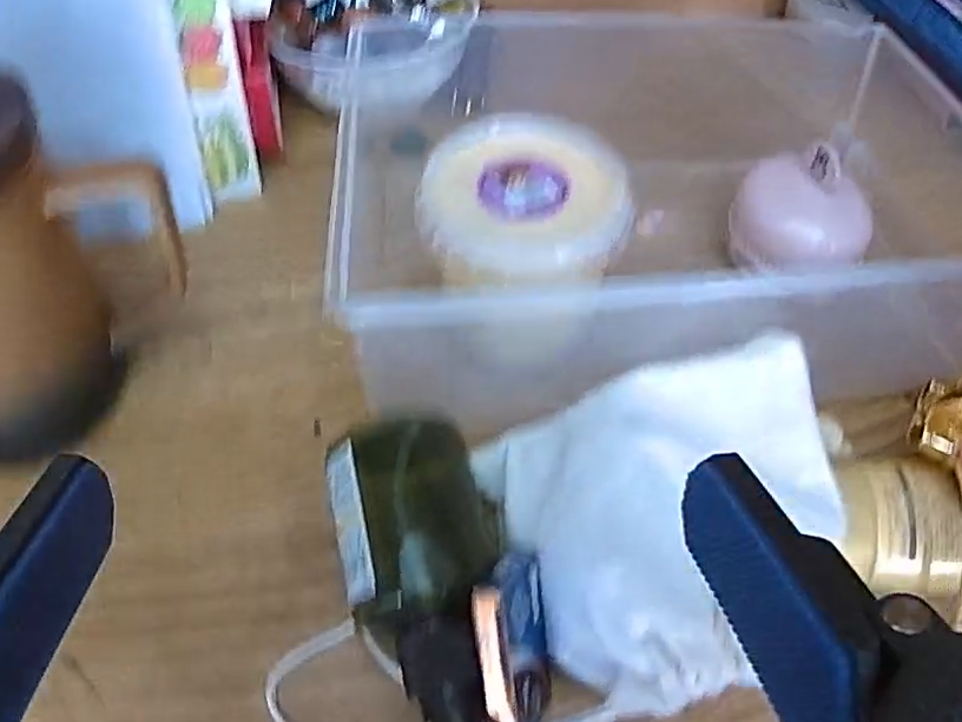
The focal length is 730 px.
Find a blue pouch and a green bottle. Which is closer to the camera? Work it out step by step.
Blue pouch: pixel (960, 43), depth ≈ 32.1 cm
Green bottle: pixel (415, 527), depth ≈ 17.1 cm
Depths: 17.1 < 32.1
Closer: green bottle
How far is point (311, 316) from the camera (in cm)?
27.7
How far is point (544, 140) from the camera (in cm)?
23.8
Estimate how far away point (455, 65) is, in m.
0.312
